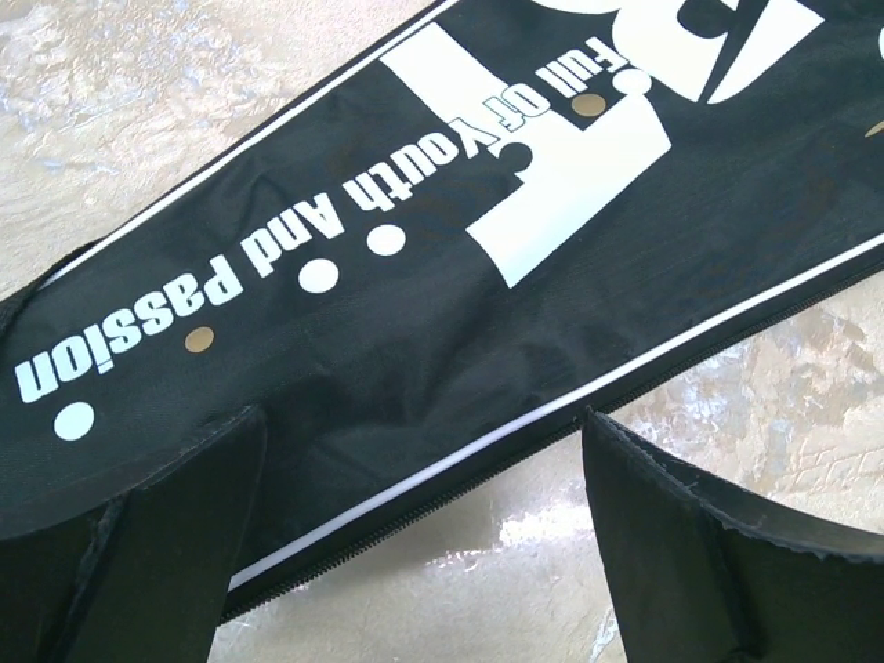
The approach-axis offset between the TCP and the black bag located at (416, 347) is 23 millimetres.
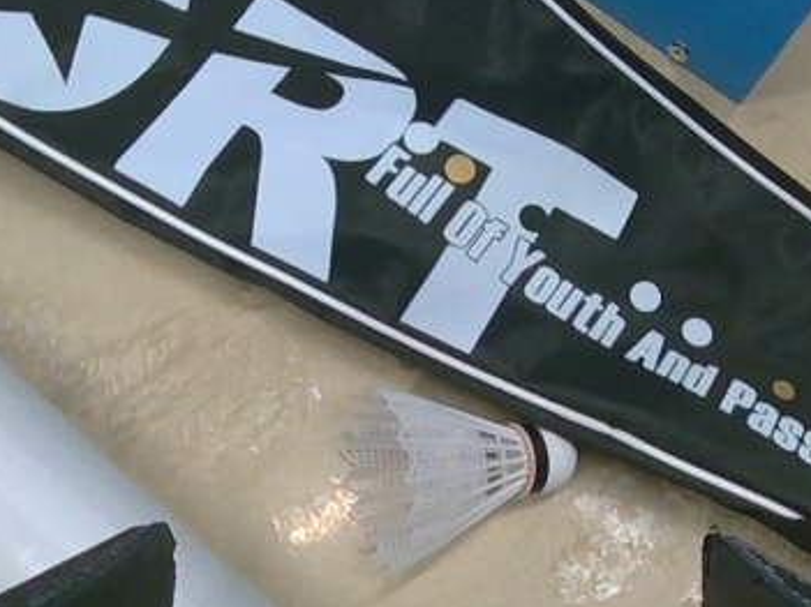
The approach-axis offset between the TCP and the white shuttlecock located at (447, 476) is 91 millimetres.
